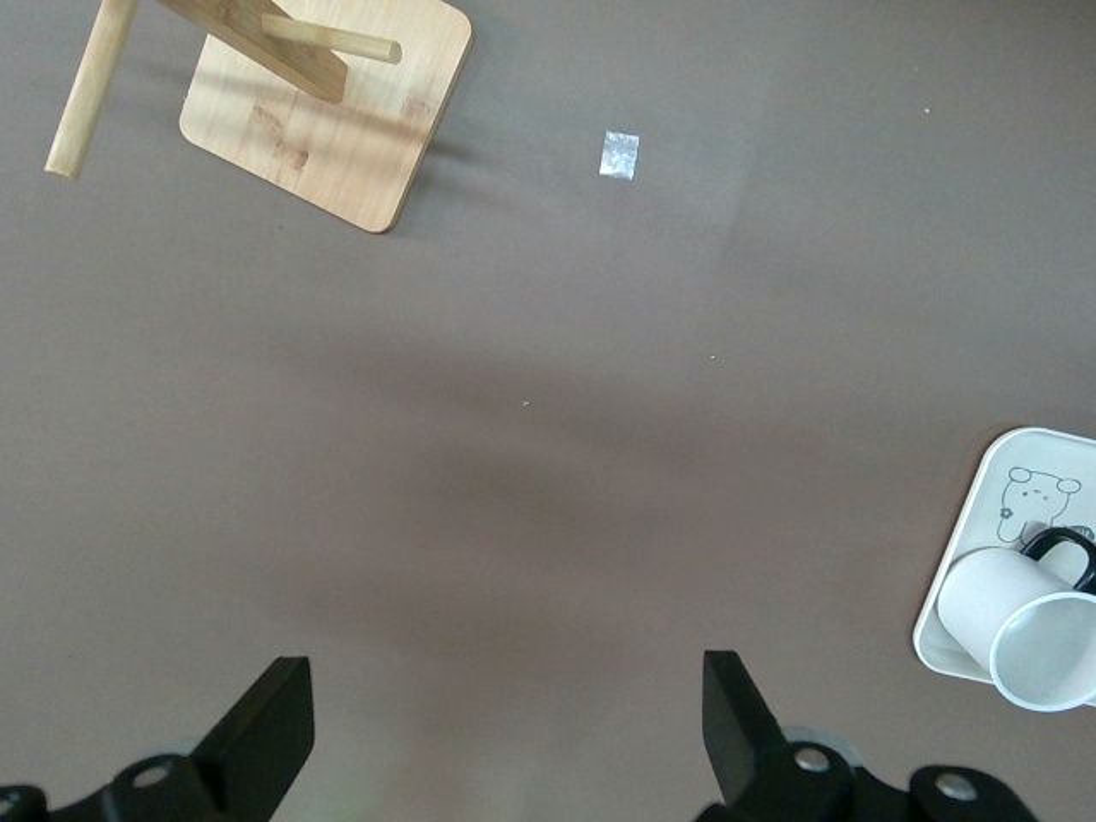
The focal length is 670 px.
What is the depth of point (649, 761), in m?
0.587
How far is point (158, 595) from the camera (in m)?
0.552
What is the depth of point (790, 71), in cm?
45.2
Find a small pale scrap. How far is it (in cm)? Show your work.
Location: (622, 146)
Edge pixels: (616, 176), (622, 134)
Span in pixels = √((622 - 616)² + (176 - 134)²) = 42 px
True span ≈ 2.9 cm
Distance from the camera = focal length · true span / span in pixels = 670 · 2.9 / 42 = 46.3 cm
